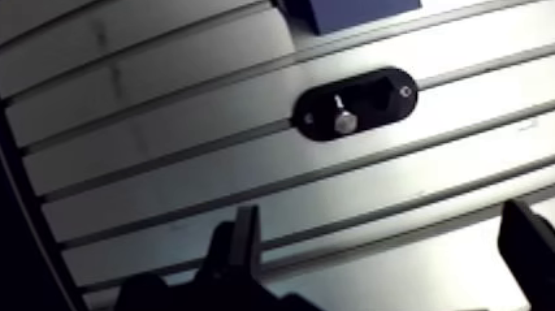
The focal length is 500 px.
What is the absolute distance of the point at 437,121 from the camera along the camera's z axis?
41.1cm

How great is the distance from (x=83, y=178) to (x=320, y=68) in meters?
0.236

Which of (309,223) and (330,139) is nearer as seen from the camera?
(330,139)

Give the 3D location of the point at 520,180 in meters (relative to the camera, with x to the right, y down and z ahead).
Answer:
(0.223, 0.022, 0.419)

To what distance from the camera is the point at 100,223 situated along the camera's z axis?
447 millimetres

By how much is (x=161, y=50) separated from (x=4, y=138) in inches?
7.23

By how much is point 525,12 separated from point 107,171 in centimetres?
39.8

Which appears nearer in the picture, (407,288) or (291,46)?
(291,46)

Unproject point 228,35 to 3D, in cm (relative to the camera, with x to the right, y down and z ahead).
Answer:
(-4.1, -9.9, 40.3)

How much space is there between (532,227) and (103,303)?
436mm

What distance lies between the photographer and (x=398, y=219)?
434 mm

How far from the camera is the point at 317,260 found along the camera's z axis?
44.1cm

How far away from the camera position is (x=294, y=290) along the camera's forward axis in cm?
44.1

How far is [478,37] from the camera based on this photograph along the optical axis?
0.392 metres

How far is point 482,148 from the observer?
414mm

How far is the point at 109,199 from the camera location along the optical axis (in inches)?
17.39

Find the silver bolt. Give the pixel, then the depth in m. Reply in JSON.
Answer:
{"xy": [342, 116], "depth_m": 0.361}
